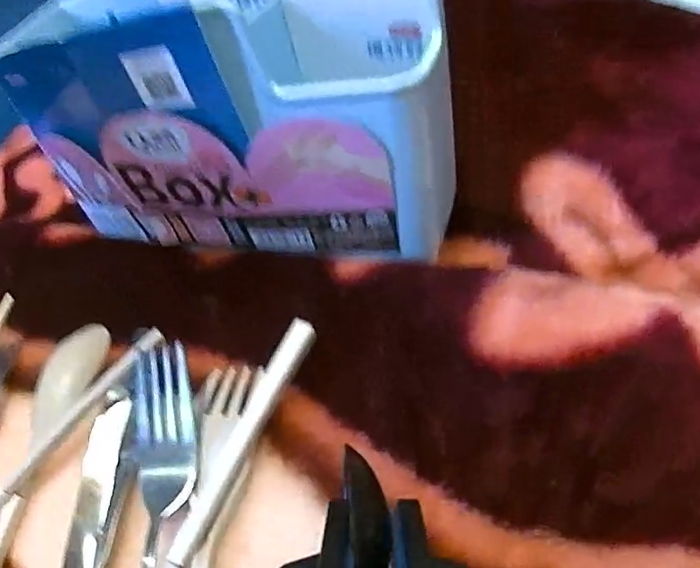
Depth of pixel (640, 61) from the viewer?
I'd say 28.7 cm.

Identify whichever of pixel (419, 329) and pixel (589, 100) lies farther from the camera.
Farther: pixel (589, 100)

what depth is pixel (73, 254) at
It's 25.9 cm away.

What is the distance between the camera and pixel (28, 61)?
That's 17.4 cm.

